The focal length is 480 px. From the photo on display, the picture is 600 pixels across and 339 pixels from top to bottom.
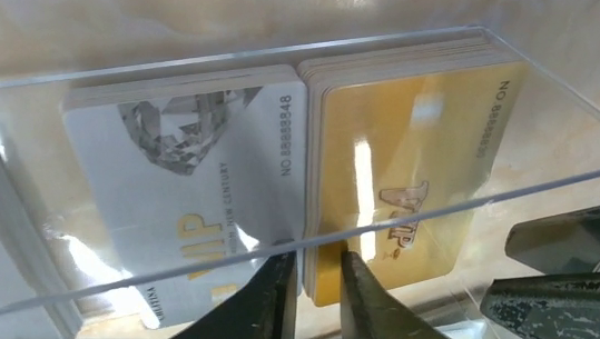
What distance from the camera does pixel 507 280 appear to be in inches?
4.94

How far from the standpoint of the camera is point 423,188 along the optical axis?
0.450 ft

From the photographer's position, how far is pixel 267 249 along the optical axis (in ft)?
0.441

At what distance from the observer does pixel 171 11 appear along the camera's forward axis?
0.356ft

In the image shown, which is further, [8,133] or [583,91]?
[583,91]

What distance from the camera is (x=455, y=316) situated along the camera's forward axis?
0.242m

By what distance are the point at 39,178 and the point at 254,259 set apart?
6.2 centimetres

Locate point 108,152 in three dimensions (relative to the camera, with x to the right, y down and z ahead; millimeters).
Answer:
(-43, -4, 111)

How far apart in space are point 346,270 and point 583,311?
0.057 m

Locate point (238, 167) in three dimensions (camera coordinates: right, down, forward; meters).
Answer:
(-0.015, 0.000, 0.123)

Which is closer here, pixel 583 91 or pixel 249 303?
pixel 249 303

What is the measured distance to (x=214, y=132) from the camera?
11.5cm

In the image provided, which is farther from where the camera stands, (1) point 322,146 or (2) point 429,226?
(2) point 429,226

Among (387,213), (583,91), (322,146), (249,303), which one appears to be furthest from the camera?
(583,91)

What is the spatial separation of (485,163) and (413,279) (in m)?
0.054

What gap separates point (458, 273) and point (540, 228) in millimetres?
85

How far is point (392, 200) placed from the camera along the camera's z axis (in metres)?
0.136

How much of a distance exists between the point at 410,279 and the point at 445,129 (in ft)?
0.222

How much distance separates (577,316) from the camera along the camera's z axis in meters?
0.109

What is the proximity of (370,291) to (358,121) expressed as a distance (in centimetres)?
4.1

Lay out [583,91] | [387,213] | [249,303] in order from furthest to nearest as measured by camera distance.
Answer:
[583,91], [387,213], [249,303]

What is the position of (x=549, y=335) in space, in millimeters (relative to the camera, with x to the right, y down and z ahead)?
(65, 43, 120)

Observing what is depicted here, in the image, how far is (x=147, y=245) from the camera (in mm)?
132
